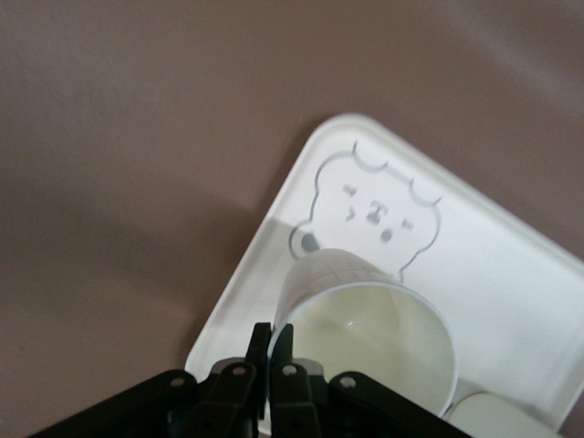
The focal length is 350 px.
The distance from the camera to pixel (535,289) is 11.2 in.
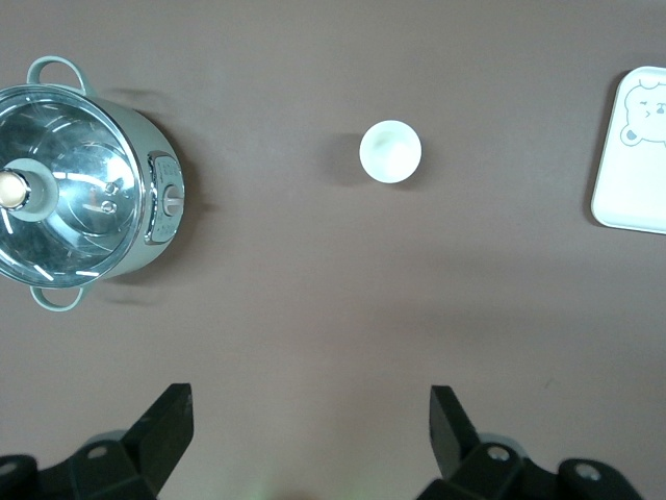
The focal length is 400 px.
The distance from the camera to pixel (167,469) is 5.0 in.
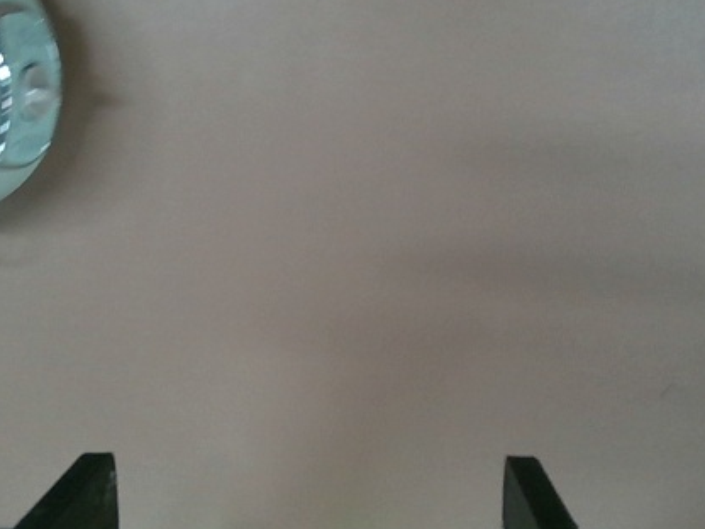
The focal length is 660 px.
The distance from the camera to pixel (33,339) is 25.2 in.
